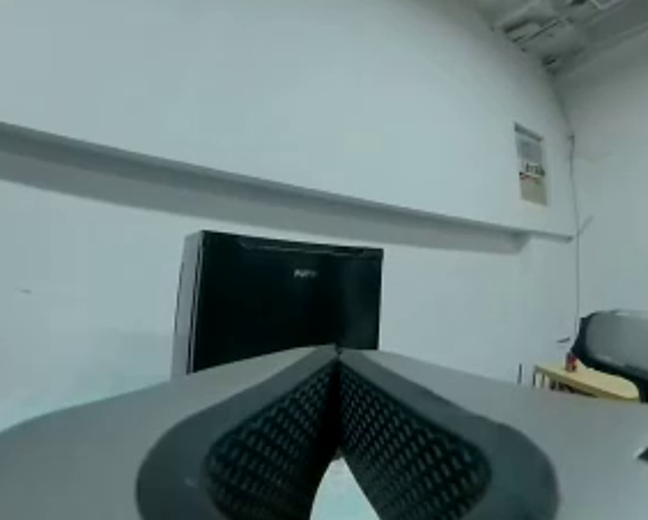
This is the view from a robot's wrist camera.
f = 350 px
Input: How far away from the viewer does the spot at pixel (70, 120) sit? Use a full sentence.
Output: The distance between the camera and the spot at pixel (70, 120) comes out to 0.870 m.
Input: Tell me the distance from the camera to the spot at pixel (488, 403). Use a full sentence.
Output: The spot at pixel (488, 403) is at a depth of 0.071 m.
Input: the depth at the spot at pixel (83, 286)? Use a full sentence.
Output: Measured from the camera, the spot at pixel (83, 286) is 1.041 m away.
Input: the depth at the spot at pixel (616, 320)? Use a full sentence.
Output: From the viewpoint of this photo, the spot at pixel (616, 320) is 0.123 m away.
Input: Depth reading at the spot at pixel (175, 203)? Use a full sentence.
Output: The spot at pixel (175, 203) appears at a camera distance of 1.176 m.
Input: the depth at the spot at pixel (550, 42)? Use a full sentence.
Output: The distance from the camera to the spot at pixel (550, 42) is 2.097 m.
